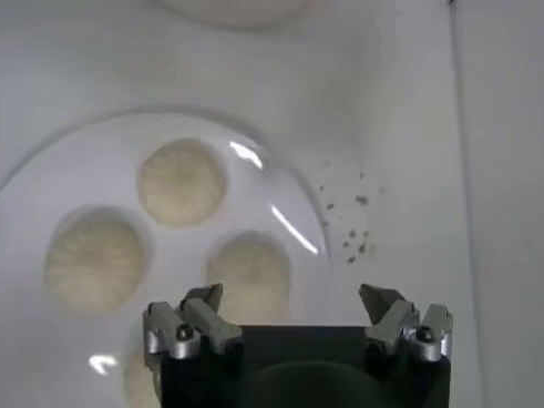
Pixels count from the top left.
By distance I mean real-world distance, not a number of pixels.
> Distance of point column 316, row 261 relative to point column 171, row 159? Answer in a sentence.
The actual distance between point column 171, row 159 and point column 316, row 261 is close to 177 millimetres.
> Estimate the camera's range to point column 171, row 159. Answer in a sentence.
The range from the camera to point column 171, row 159 is 352 millimetres.
> Tell which is farther away: point column 393, row 83 or point column 17, row 59. Answer in a sentence.
In terms of distance to the camera, between point column 393, row 83 and point column 17, row 59 the larger belongs to point column 393, row 83.
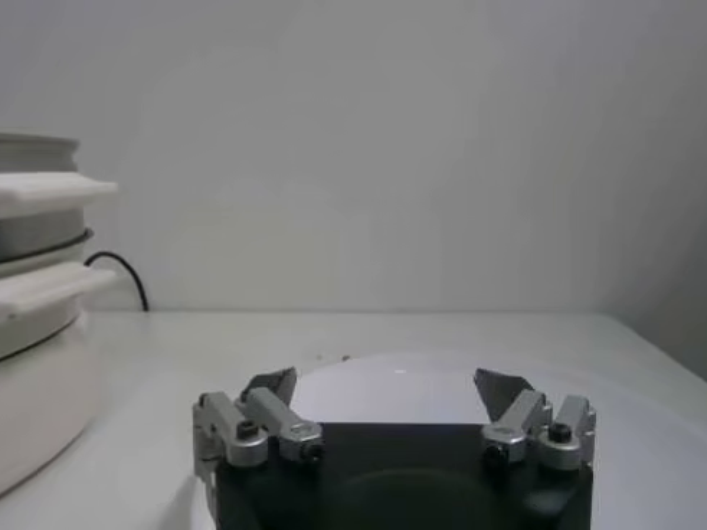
> Distance of point column 507, row 480 relative to point column 667, row 65? Answer in a sentence.
The actual distance between point column 667, row 65 and point column 507, row 480 is close to 599 millimetres.
> Estimate the camera's range to point column 667, row 65. Answer in a sentence.
The range from the camera to point column 667, row 65 is 540 millimetres.
> Tell which is farther away: point column 598, row 357 or point column 236, row 162. Answer in a sentence.
In terms of distance to the camera, between point column 598, row 357 and point column 236, row 162 the larger belongs to point column 236, row 162.
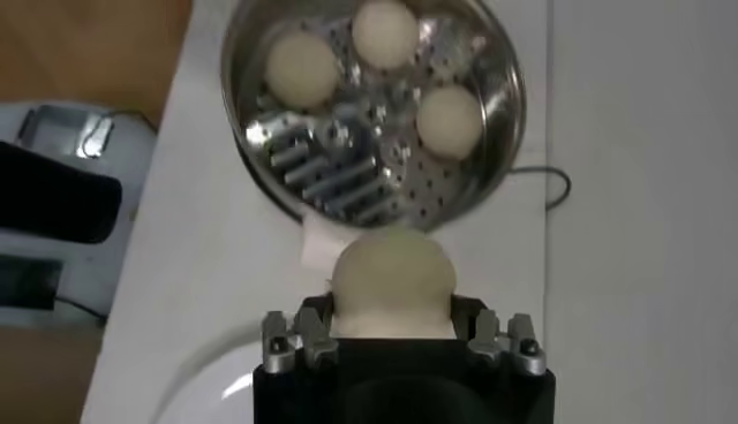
> Distance of point column 44, row 37 relative to point column 91, row 366? Answer in a sentence.
The actual distance between point column 91, row 366 and point column 44, row 37 is close to 1067 millimetres.
> Estimate the camera's range to point column 25, row 67. Answer in a sentence.
The range from the camera to point column 25, row 67 is 1203 millimetres.
> Tell which is farther away: point column 718, row 294 or point column 91, row 366. Answer in a sentence.
In terms of distance to the camera, between point column 718, row 294 and point column 91, row 366 the larger belongs to point column 91, row 366.
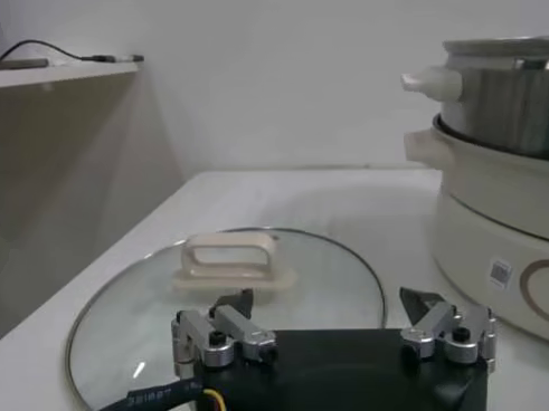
> Distance of point column 122, row 17 relative to point column 315, row 282? Answer in a sentence.
The actual distance between point column 315, row 282 and point column 122, row 17 is close to 603 millimetres.
> Estimate the camera's range to point column 190, row 55. Answer in a sentence.
The range from the camera to point column 190, row 55 is 683 millimetres.
> Tell which is farther away: point column 331, row 124 or point column 324, row 241. Answer in a sentence.
In terms of distance to the camera, between point column 331, row 124 and point column 324, row 241 the larger belongs to point column 331, row 124.
